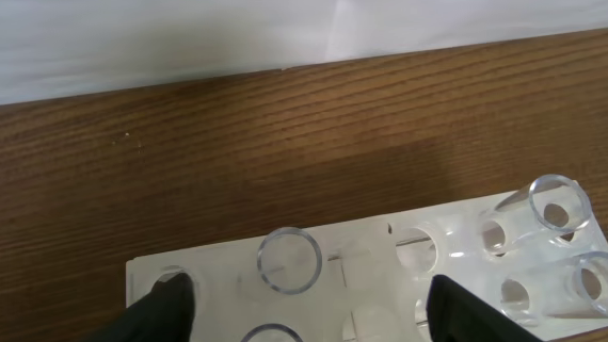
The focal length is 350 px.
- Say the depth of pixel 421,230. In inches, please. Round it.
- about 5 inches
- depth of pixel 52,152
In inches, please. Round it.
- about 9 inches
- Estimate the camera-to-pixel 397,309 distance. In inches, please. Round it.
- about 5 inches
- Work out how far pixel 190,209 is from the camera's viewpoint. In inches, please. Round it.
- about 8 inches
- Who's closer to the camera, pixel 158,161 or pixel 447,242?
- pixel 447,242
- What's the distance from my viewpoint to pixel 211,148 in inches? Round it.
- about 9 inches
